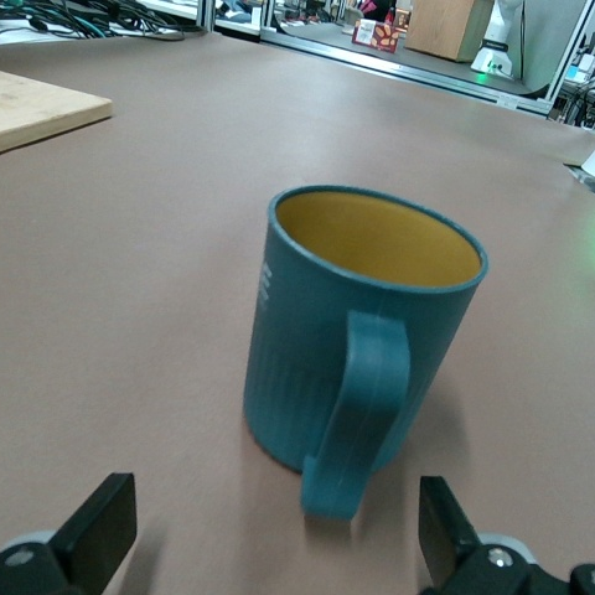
- EE-frame delta to the dark teal cup at <348, 356>: 2 centimeters to the right / 5 centimeters up / 3 centimeters back.
